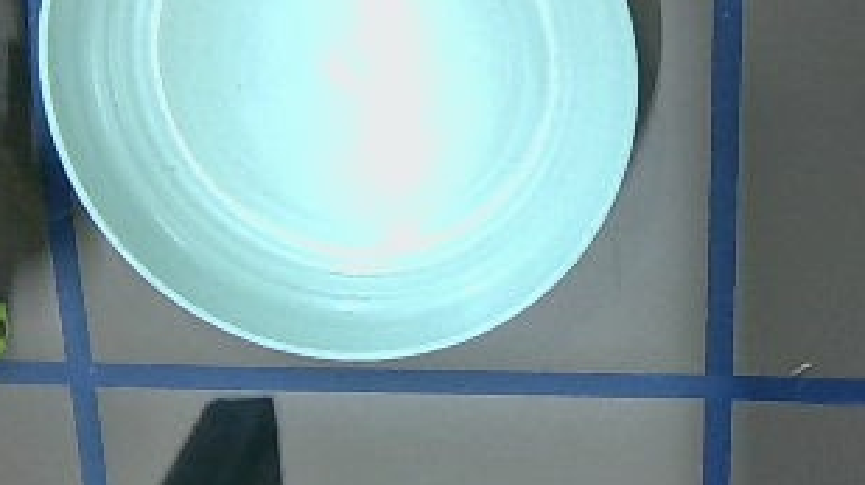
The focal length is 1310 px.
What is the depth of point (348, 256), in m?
0.46
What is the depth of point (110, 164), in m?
0.45
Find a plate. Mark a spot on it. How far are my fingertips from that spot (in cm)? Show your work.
Where the fingertips would meet: at (671, 420), depth ≈ 15.9 cm
Plate: at (340, 35), depth ≈ 44.2 cm
Ahead = object depth - fingertip depth = 44.2 - 15.9 = 28.3 cm
Right of the fingertips ≈ -9.1 cm
Down from the fingertips ≈ -6.1 cm
Straight-line distance = sqrt(ahead^2 + right^2 + down^2) = sqrt(28.3^2 + (-9.1)^2 + (-6.1)^2) = 30.3 cm
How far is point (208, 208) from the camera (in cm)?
45.8
